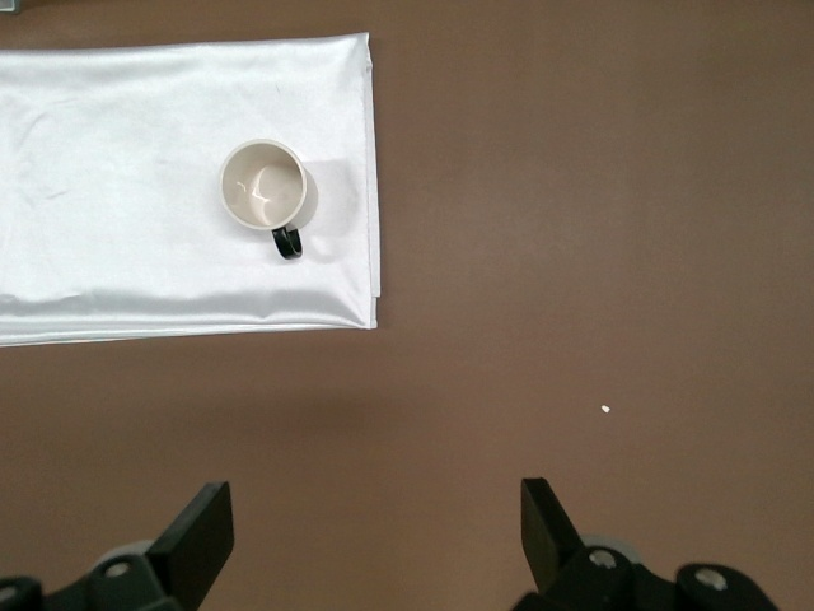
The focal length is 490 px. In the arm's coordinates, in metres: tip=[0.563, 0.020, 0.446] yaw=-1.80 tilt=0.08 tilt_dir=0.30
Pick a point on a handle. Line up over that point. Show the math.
Handle: pixel (286, 238)
Spot straight below the gripper: (412, 338)
Offset right in the picture: about -0.142 m
Offset up in the picture: about 0.122 m
Picture right, in the arm's axes = (cos(yaw), sin(yaw)) = (cos(-1.80), sin(-1.80)) = (-0.227, -0.974)
Picture up, in the arm's axes = (-sin(yaw), cos(yaw)) = (0.974, -0.227)
Move = offset right * picture right + offset up * picture up = -0.142 * (-0.227, -0.974) + 0.122 * (0.974, -0.227) = (0.151, 0.111) m
Goal = tip + move = (0.563, 0.020) + (0.151, 0.111) = (0.714, 0.131) m
Distance to move = sqrt(0.151^2 + 0.111^2) = 0.187 m
Lined up already (within 0.02 m)? 0.187 >= 0.02, so no
